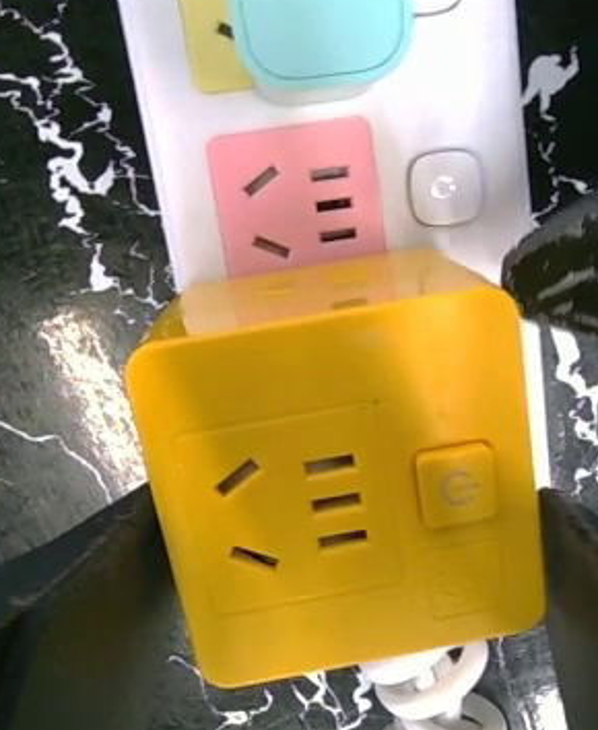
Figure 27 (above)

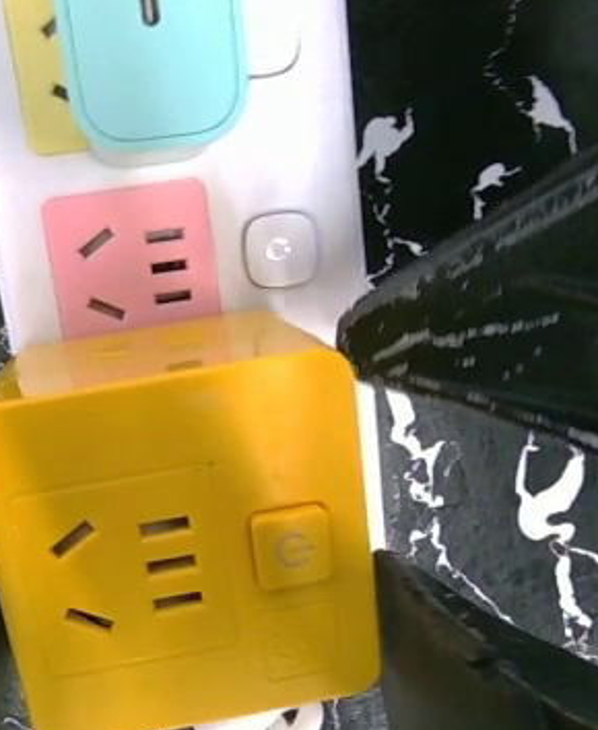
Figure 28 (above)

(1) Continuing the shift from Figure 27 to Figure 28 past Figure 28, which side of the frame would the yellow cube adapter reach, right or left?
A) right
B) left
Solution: B) left
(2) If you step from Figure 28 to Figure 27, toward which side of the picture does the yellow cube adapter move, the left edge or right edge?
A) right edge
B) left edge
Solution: A) right edge
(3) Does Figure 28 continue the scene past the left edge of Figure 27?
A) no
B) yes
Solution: A) no
